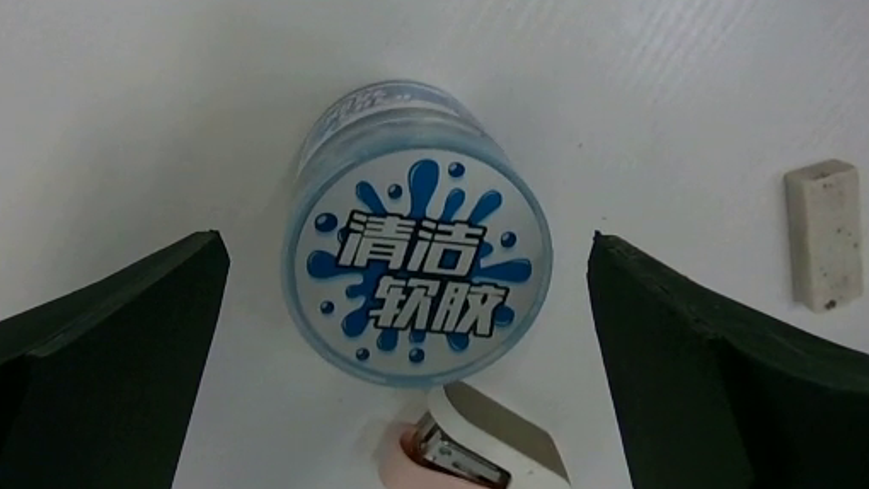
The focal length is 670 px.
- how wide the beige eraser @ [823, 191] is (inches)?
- 0.9 in
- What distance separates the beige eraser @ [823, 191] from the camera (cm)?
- 23.1 cm
